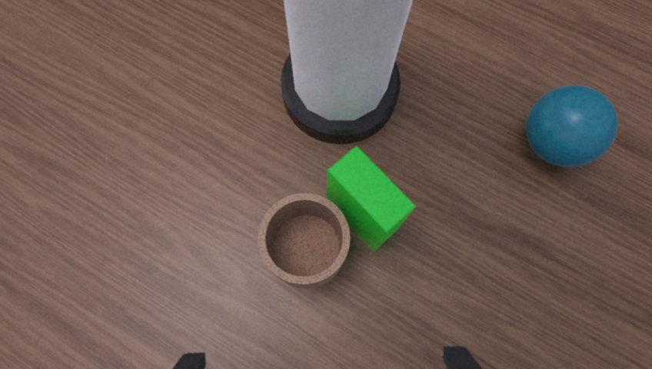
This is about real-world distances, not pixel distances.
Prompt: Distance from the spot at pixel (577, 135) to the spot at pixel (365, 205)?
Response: About 15 cm.

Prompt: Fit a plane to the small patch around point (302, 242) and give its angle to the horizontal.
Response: About 0°.

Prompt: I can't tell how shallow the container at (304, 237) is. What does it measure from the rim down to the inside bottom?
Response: About 4 cm.

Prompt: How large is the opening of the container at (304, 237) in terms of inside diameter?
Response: About 5 cm.

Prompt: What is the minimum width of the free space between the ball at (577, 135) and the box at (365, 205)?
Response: About 11 cm.

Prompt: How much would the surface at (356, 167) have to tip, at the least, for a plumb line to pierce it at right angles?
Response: About 0°.

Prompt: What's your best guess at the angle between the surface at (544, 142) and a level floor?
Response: About 77°.

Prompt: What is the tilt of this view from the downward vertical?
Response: About 17°.

